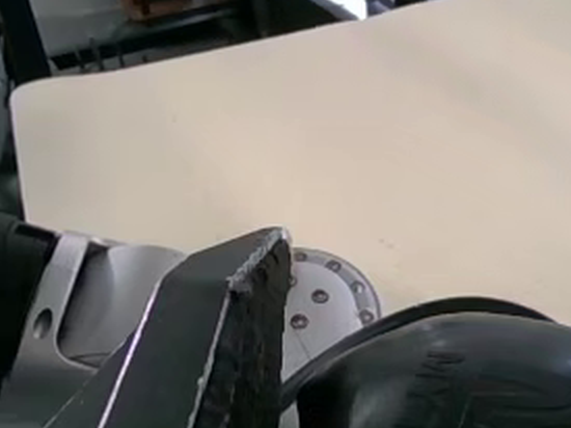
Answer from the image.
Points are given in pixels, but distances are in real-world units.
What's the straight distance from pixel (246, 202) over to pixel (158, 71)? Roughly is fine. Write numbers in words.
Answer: two hundred fifty-six millimetres
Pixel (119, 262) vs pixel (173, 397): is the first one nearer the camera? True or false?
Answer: false
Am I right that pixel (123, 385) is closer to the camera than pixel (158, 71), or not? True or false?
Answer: true
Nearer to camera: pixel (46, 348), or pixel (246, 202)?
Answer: pixel (46, 348)
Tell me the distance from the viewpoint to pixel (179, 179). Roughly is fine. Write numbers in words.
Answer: five hundred thirty-five millimetres
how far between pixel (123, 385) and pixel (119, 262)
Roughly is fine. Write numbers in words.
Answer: two hundred ten millimetres
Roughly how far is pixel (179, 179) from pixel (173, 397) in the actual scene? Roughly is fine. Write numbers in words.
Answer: four hundred seventy-five millimetres
